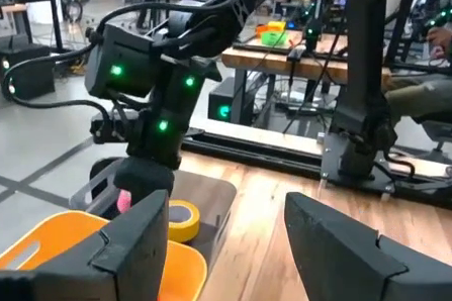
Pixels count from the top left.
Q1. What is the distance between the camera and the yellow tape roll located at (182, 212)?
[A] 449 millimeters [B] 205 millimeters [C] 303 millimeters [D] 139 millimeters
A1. A

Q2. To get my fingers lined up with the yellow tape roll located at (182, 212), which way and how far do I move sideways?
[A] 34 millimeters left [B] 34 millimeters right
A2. A

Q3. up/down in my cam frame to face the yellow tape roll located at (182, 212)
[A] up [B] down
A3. B

